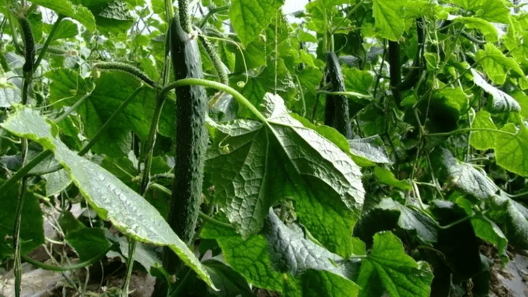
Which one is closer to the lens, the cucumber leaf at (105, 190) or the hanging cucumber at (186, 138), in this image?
cucumber leaf
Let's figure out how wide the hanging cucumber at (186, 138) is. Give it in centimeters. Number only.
3.2
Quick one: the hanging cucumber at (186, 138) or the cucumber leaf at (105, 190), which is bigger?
hanging cucumber
